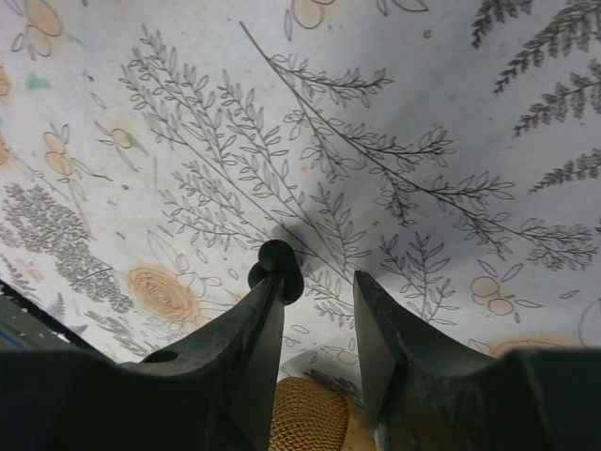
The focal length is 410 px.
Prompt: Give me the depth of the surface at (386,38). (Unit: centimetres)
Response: 10.1 centimetres

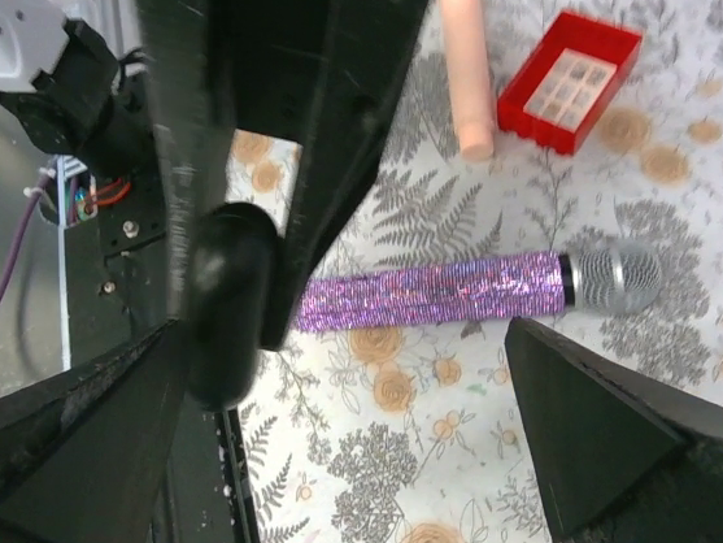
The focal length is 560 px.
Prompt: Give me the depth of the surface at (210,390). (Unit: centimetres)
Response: 16.5 centimetres

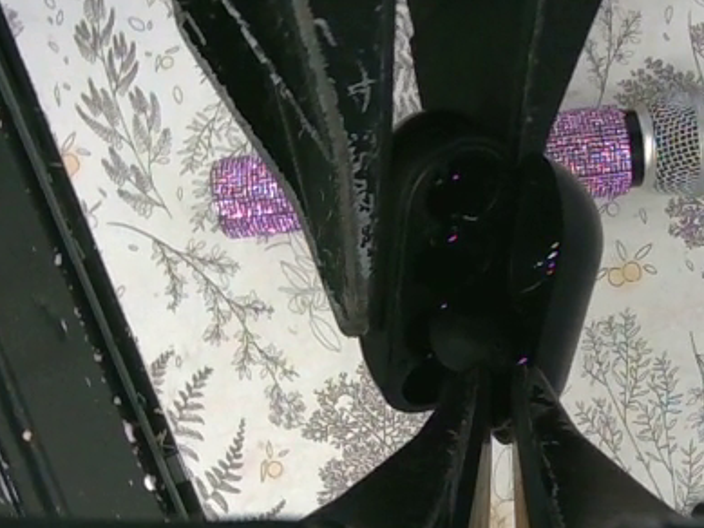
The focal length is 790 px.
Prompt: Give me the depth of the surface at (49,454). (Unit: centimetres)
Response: 39.5 centimetres

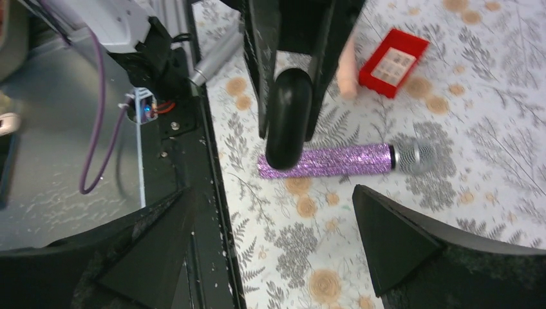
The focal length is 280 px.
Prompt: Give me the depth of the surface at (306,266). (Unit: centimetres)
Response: 37.5 centimetres

